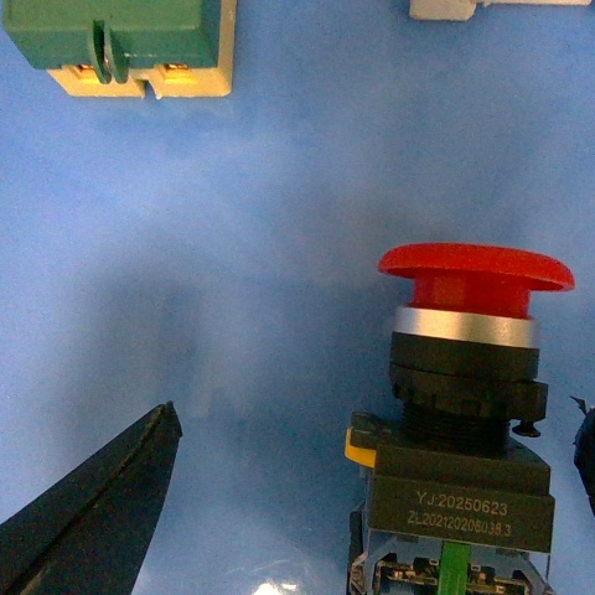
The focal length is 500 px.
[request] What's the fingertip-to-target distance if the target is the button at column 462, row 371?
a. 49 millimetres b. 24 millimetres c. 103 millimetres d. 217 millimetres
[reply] b
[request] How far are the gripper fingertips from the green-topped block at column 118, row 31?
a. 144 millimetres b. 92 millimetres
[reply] b
